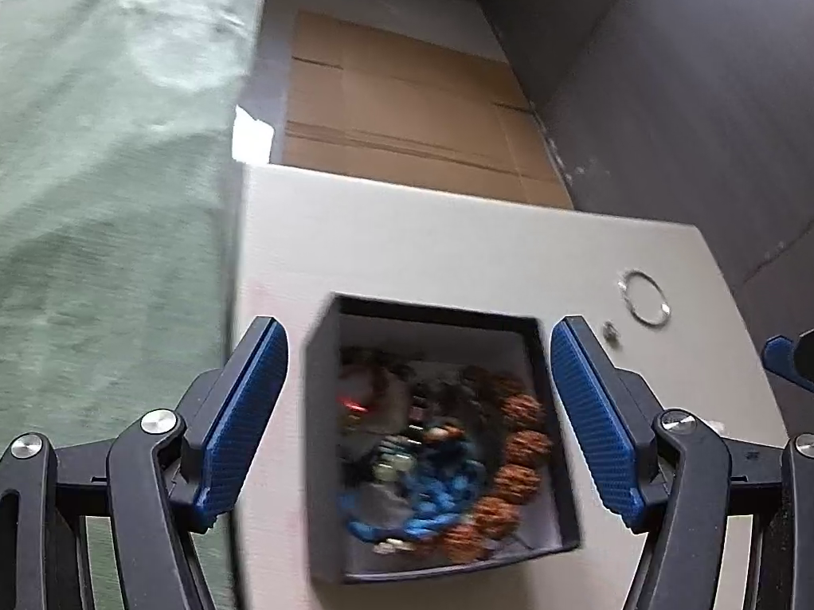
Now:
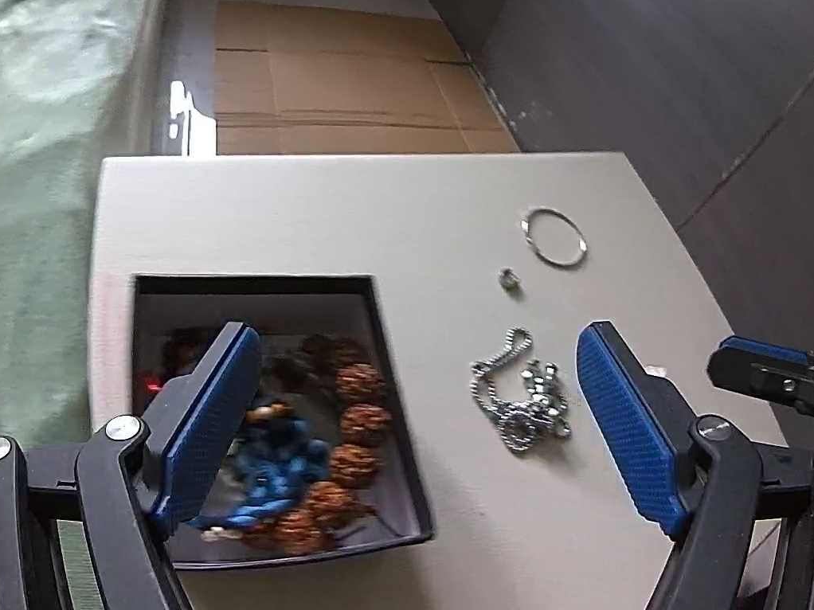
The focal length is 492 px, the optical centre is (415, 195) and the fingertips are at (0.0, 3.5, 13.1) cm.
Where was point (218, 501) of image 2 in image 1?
[384, 514]
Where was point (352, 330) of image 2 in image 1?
[508, 364]
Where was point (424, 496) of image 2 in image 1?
[574, 512]
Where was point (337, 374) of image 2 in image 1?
[504, 402]
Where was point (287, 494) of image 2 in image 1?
[454, 509]
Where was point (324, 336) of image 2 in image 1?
[481, 367]
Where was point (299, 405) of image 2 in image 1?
[461, 428]
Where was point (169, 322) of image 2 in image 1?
[344, 340]
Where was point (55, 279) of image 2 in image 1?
[194, 277]
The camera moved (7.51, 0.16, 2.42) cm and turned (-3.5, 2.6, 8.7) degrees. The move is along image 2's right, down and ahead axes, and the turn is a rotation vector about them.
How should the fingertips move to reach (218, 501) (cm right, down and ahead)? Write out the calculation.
In image 1: (384, 514)
Lens distortion: too large to triangulate
Estimated depth ≈ 15.3 cm
Right of the camera ≈ -7.7 cm
Down from the camera ≈ 11.9 cm
From the fingertips = (right, down, depth) − fingertips = (-7.7, 11.9, 15.3) − (0.0, 3.5, 13.1) = (-7.7, 8.4, 2.2) cm
If I closed now, would that point be between the fingertips? no
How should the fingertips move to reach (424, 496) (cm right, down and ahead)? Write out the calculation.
In image 1: (574, 512)
Lens distortion: too large to triangulate
Estimated depth ≈ 15.7 cm
Right of the camera ≈ 0.3 cm
Down from the camera ≈ 11.1 cm
From the fingertips = (right, down, depth) − fingertips = (0.3, 11.1, 15.7) − (0.0, 3.5, 13.1) = (0.3, 7.6, 2.6) cm
If I closed now, would that point be between the fingertips? no
